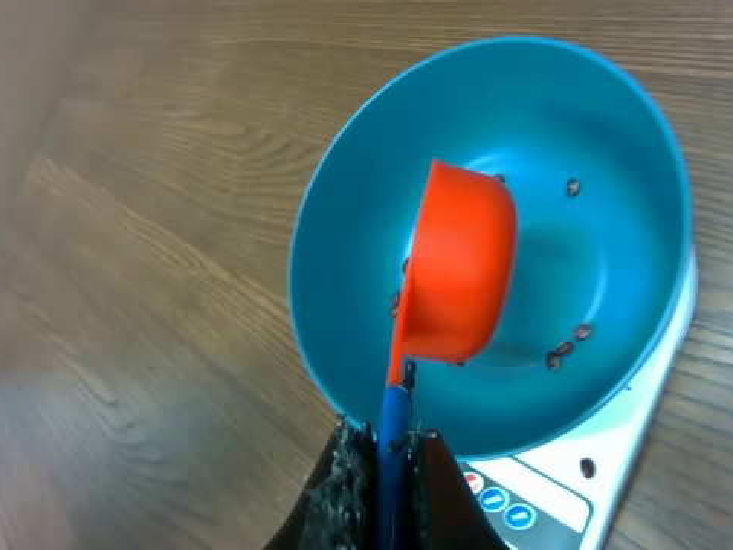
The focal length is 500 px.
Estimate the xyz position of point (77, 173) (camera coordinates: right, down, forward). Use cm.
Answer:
(-37.1, -13.1, 66.3)

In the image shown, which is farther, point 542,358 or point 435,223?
point 542,358

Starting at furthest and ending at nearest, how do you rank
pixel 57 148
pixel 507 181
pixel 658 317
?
pixel 57 148
pixel 507 181
pixel 658 317

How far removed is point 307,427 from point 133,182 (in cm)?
37.8

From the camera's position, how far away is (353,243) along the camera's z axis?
0.852 feet

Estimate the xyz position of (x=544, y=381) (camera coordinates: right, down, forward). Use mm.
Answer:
(79, 47, 215)

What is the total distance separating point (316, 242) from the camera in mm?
246

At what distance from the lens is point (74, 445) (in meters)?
0.507

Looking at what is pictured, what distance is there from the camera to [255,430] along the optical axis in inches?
14.47

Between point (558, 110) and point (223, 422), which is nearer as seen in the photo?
point (558, 110)

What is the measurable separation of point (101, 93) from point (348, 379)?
2.110 ft

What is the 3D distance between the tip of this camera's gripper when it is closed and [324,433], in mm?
248

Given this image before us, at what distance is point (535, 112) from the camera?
0.218 m

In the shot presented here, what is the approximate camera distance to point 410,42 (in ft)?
1.218

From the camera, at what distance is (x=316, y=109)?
41.5cm

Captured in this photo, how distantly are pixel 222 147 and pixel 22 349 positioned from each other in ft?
1.247

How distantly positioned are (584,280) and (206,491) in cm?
31.7

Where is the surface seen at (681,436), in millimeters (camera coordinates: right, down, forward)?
(142, 73, 212)

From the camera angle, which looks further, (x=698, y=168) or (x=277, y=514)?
(x=277, y=514)

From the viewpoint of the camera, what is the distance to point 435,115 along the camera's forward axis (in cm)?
23.7

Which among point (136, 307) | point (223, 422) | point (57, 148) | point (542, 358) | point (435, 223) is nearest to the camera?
point (435, 223)

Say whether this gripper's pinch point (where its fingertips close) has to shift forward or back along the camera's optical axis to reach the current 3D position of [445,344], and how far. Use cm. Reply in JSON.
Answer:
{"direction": "forward", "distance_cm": 4.7}

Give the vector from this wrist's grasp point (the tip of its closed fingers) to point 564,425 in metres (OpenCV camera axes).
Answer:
(0.054, 0.012, 0.054)

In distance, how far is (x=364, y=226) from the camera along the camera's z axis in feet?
0.861

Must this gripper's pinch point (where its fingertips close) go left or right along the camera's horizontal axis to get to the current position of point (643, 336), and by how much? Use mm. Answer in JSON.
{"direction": "right", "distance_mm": 95}

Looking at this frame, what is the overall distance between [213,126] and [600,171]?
40.0 cm

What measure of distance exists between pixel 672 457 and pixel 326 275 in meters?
0.181
